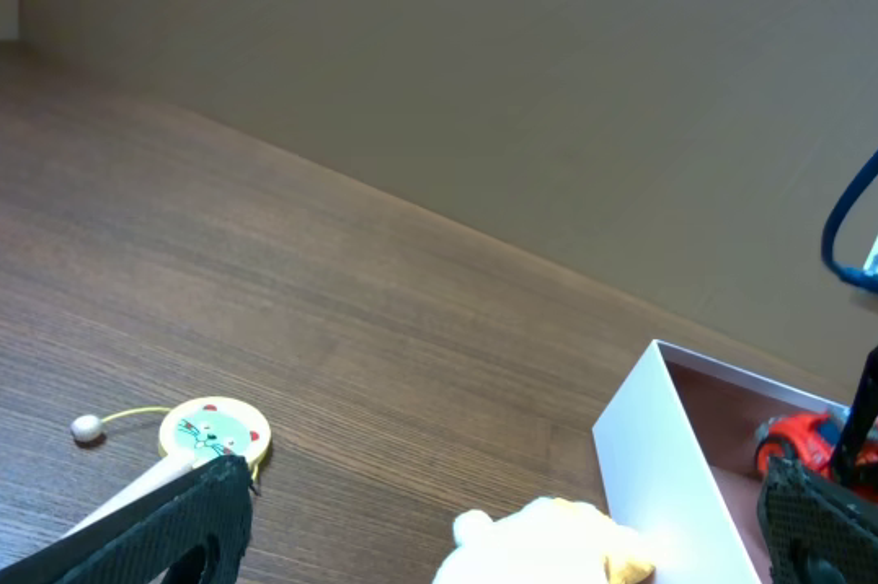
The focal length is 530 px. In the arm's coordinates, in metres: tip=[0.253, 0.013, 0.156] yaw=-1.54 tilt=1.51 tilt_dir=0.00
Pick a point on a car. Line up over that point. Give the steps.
Car: at (802, 444)
Going straight down, the gripper lands: below the image
Offset right in the image ≈ 0.232 m
Offset up in the image ≈ 0.172 m
Image right, in the arm's axes = (cos(yaw), sin(yaw)) = (cos(-1.54), sin(-1.54)) = (0.031, -1.000)
Image up, in the arm's axes = (-sin(yaw), cos(yaw)) = (1.000, 0.031)
Move = offset right × image right + offset up × image up = 0.232 × (0.031, -1.000) + 0.172 × (1.000, 0.031) = (0.179, -0.227) m
Target = tip + move = (0.253, 0.013) + (0.179, -0.227) = (0.432, -0.214) m
Distance to move = √(0.179² + (-0.227)²) = 0.289 m
Lined up before moving (within 0.02 m)? 0.289 ≥ 0.02, so no
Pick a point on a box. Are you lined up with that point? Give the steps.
Box: at (655, 441)
Going straight down, the gripper lands: below the image
Offset right in the image ≈ 0.136 m
Offset up in the image ≈ 0.157 m
Image right, in the arm's axes = (cos(yaw), sin(yaw)) = (cos(-1.54), sin(-1.54)) = (0.031, -1.000)
Image up, in the arm's axes = (-sin(yaw), cos(yaw)) = (1.000, 0.031)
Move = offset right × image right + offset up × image up = 0.136 × (0.031, -1.000) + 0.157 × (1.000, 0.031) = (0.161, -0.131) m
Target = tip + move = (0.253, 0.013) + (0.161, -0.131) = (0.414, -0.118) m
Distance to move = √(0.161² + (-0.131)²) = 0.208 m
Lined up (within 0.02 m)? 0.208 ≥ 0.02, so no
